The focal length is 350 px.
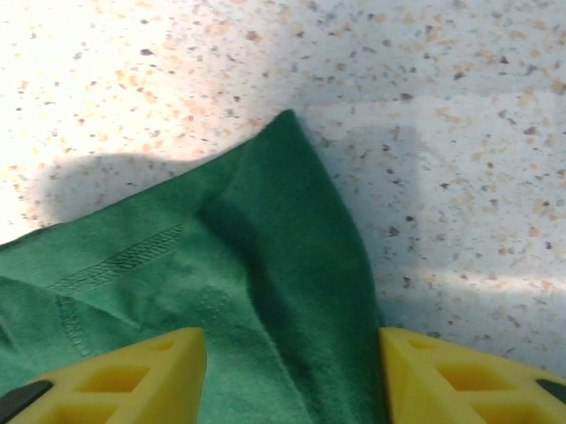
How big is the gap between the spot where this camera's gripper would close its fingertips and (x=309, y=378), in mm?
17

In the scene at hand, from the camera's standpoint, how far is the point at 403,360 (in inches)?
2.83

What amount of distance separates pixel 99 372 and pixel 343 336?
0.063m

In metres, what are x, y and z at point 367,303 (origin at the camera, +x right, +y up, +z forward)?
(0.025, -0.026, 0.104)

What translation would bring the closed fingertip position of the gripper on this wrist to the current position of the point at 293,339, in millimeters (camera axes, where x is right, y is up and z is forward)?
(1, -2, 10)

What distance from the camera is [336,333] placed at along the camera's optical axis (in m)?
0.100

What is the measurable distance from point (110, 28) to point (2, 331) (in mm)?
119

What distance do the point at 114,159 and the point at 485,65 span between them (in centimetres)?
12.9

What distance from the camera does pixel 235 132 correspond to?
11.9 centimetres

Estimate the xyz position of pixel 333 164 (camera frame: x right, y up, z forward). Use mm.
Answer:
(16, 17, 113)

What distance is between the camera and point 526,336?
0.109 m

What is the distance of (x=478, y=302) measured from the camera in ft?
0.362

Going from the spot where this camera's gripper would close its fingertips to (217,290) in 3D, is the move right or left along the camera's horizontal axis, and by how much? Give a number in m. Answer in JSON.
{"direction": "left", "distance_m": 0.023}

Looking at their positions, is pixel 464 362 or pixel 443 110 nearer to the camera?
pixel 464 362

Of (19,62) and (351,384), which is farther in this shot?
(19,62)

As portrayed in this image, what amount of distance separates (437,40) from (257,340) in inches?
4.15

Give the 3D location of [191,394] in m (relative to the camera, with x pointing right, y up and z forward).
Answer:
(-0.022, -0.042, 0.081)

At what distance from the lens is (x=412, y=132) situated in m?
0.106

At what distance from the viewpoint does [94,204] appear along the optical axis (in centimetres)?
13.7

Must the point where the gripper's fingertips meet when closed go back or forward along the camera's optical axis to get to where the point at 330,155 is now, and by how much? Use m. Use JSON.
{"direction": "forward", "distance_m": 0.020}

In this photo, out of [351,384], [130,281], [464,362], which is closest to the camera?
[464,362]

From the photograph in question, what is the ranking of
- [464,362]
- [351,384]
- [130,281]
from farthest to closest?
[130,281]
[351,384]
[464,362]

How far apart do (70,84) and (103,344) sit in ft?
0.321

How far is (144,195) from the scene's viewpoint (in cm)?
11.7

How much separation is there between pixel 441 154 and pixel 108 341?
130 mm

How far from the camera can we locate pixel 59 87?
132 millimetres

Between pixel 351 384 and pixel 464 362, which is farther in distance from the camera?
pixel 351 384
